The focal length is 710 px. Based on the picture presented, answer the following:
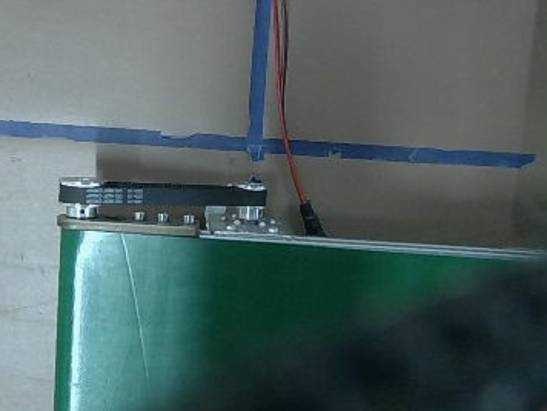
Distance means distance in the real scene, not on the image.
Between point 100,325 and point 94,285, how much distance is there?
0.024m

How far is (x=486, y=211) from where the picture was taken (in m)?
0.495

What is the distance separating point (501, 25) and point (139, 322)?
0.978 feet

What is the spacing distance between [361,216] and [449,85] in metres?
0.102

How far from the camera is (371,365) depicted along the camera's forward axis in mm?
128

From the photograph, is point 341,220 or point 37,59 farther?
point 341,220

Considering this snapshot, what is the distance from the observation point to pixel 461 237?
1.627 ft

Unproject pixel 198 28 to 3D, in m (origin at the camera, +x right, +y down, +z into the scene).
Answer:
(-0.048, -0.114, 0.455)

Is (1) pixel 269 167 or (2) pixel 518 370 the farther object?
(1) pixel 269 167

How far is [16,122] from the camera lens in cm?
45.2

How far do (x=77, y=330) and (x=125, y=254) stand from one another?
0.053 m

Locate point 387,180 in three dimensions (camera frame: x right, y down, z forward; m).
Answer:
(0.075, -0.017, 0.484)

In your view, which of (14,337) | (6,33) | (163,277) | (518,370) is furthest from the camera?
(14,337)

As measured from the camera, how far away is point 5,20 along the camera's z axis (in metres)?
0.441

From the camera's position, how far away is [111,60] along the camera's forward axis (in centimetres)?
45.3

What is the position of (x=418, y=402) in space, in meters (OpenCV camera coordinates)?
(0.025, 0.034, 0.127)

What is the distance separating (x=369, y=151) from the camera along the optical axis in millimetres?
480

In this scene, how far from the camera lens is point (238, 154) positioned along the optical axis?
1.546 ft

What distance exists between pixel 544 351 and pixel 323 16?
357mm

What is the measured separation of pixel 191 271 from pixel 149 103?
121 millimetres

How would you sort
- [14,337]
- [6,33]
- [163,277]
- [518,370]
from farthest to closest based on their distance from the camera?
[14,337] → [6,33] → [163,277] → [518,370]

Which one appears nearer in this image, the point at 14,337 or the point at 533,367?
the point at 533,367

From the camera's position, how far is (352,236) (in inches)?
19.21
